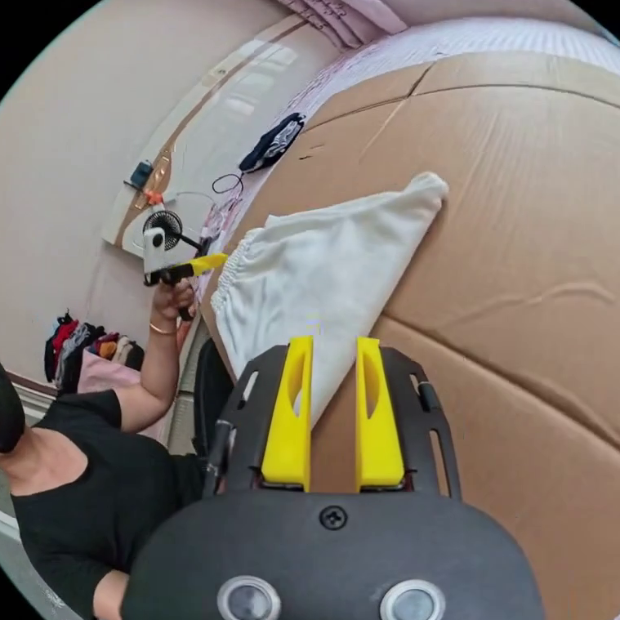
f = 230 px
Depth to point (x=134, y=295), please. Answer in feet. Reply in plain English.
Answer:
I'd estimate 9.1 feet.
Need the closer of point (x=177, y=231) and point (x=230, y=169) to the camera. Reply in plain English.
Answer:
That's point (x=177, y=231).
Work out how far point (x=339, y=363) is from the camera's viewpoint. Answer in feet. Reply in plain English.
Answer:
It's roughly 1.5 feet from the lens.
